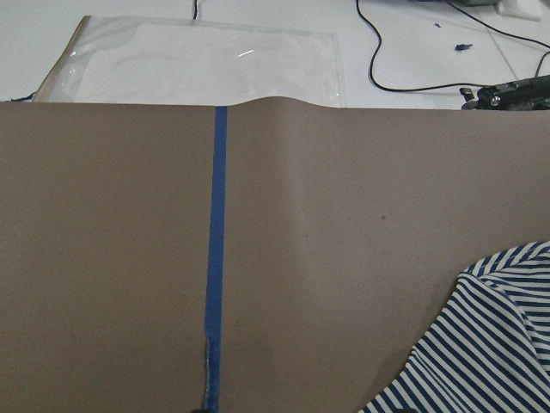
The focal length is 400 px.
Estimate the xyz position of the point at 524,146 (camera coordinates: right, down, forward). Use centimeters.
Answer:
(21.6, -5.4, 34.5)

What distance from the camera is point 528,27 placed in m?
0.651

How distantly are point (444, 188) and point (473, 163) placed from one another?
41mm

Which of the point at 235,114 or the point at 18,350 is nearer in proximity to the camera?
the point at 18,350

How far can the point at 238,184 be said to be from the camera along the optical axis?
0.991 ft

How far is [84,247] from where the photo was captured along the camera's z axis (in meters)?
0.266

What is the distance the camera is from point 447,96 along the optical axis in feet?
1.785

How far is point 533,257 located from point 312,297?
0.523 feet

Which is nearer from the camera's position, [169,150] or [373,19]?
[169,150]

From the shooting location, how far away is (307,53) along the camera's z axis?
22.50 inches

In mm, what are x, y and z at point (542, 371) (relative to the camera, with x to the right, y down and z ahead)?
(155, 94, 230)

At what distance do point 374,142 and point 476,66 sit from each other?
361 mm

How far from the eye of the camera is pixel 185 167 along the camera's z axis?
30.8cm

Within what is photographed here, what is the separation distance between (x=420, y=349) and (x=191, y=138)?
8.93 inches

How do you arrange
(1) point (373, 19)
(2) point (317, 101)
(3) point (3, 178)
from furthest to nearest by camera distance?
1. (1) point (373, 19)
2. (2) point (317, 101)
3. (3) point (3, 178)

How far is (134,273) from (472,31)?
64.0 centimetres

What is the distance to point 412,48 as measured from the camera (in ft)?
1.962

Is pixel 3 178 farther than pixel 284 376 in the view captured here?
Yes

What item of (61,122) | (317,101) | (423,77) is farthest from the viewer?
(423,77)

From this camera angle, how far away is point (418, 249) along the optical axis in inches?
11.09

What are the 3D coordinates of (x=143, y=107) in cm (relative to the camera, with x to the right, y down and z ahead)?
(-11.3, -8.6, 34.1)

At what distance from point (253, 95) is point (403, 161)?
0.253 m

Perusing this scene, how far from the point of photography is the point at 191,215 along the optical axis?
285 mm
